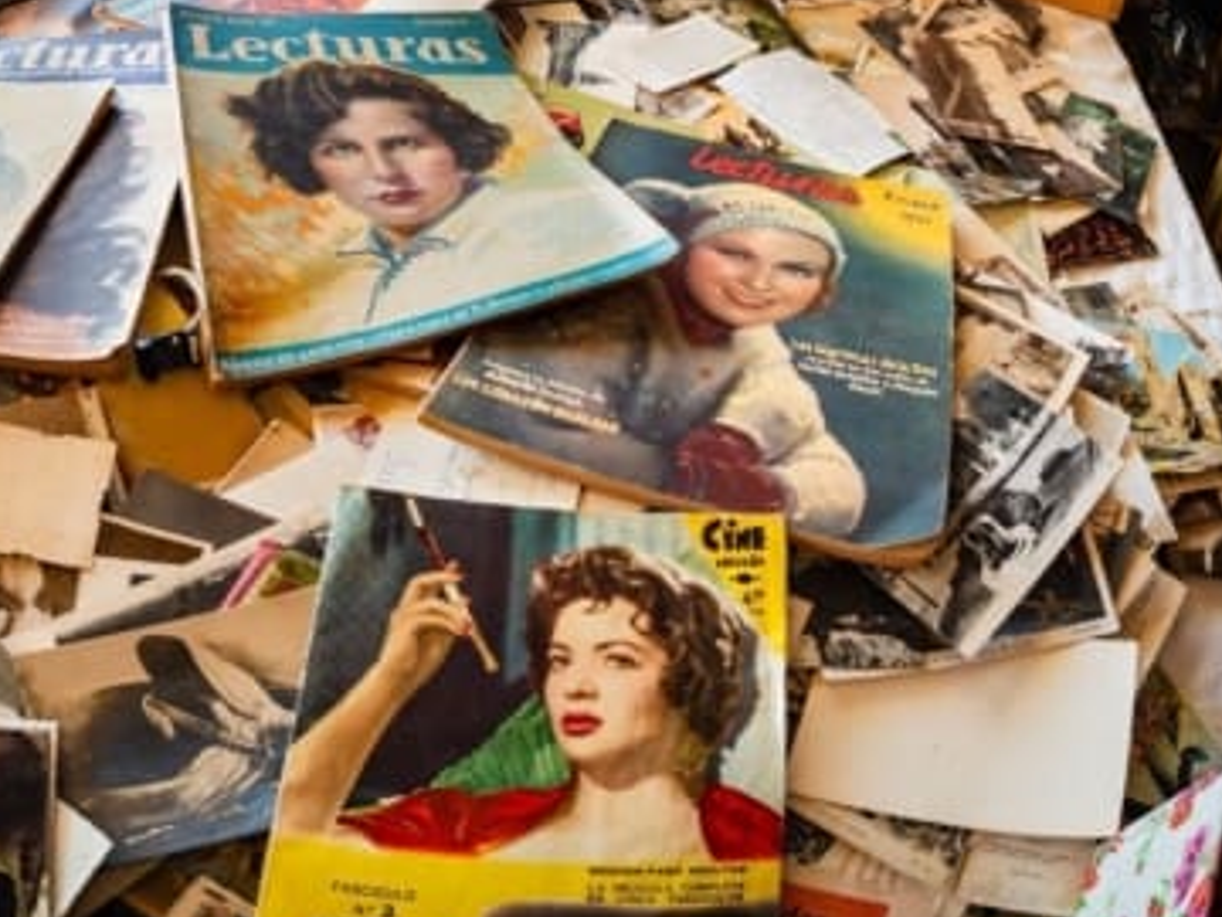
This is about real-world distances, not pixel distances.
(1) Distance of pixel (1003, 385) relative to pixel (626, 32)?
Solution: 35.0 centimetres
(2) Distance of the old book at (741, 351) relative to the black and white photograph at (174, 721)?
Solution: 30.0 centimetres
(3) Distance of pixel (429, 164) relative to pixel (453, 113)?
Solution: 4.2 centimetres
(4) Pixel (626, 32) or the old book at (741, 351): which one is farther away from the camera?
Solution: pixel (626, 32)
